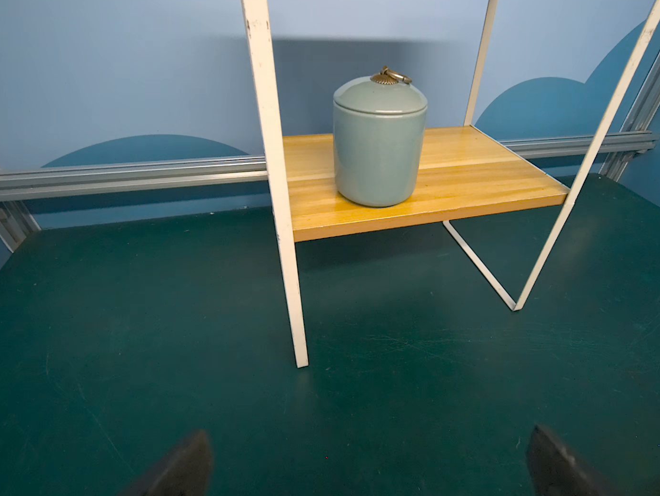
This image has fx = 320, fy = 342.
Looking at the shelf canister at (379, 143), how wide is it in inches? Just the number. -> 2.7
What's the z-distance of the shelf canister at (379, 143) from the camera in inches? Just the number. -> 9.2
